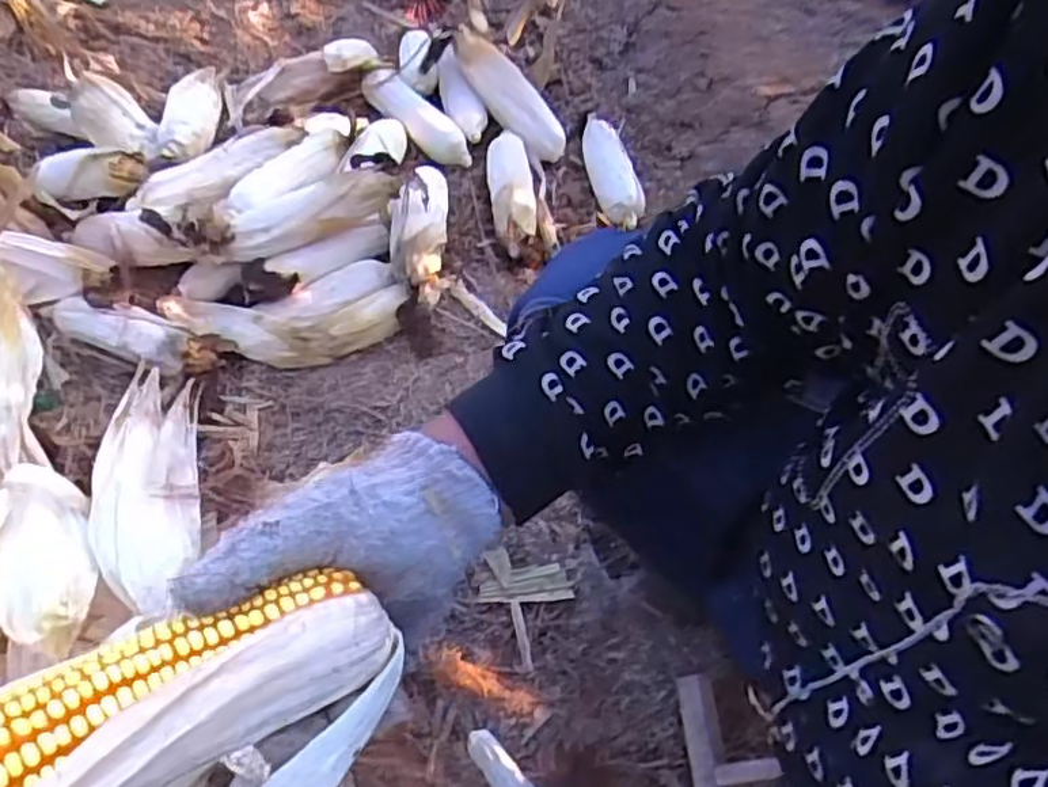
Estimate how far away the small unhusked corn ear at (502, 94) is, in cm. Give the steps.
Endpoints: (454, 32), (561, 157)
Real span: about 24.8 cm
Span in the image = sqrt((561 - 454)^2 + (157 - 32)^2) = 165 px
Focal length: about 790 px
Distance from the camera = focal length * real span / span in the image = 790 * 24.8 / 165 = 118.7 cm
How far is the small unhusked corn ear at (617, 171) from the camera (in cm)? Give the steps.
Endpoints: (588, 113), (632, 229)
Real span: about 18.3 cm
Span in the image = sqrt((632 - 588)^2 + (229 - 113)^2) = 124 px
Distance from the camera = focal length * real span / span in the image = 790 * 18.3 / 124 = 116.6 cm
